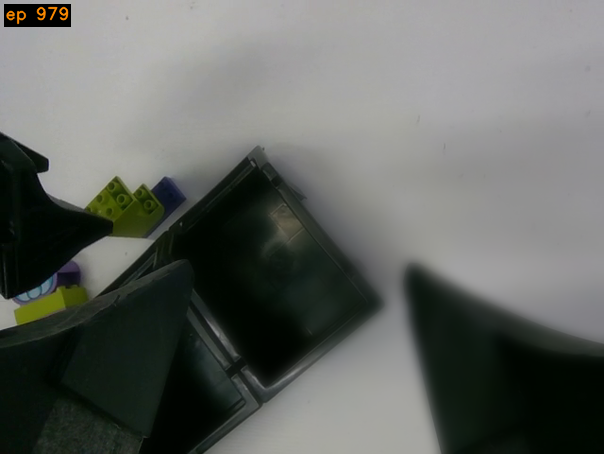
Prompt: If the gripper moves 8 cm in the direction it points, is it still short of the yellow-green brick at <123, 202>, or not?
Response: yes

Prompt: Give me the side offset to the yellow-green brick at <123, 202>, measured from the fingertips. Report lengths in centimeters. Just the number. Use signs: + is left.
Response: 15.9

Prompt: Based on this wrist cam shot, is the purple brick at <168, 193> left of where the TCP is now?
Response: yes

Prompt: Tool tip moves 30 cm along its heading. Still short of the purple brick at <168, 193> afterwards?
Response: no

